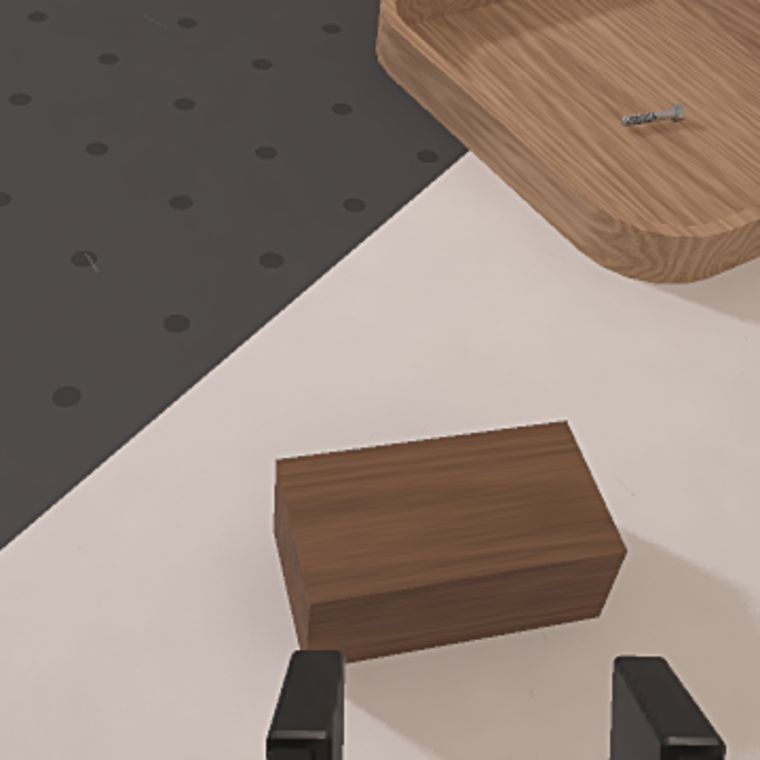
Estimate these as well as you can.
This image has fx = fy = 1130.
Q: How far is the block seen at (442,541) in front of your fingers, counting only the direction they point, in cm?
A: 20.9 cm
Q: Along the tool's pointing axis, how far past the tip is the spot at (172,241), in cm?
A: 35.9 cm
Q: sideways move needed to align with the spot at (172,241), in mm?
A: 107 mm to the left
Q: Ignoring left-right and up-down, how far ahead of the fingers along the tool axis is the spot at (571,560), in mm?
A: 208 mm
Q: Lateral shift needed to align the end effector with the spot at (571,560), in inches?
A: 1.7 in to the right
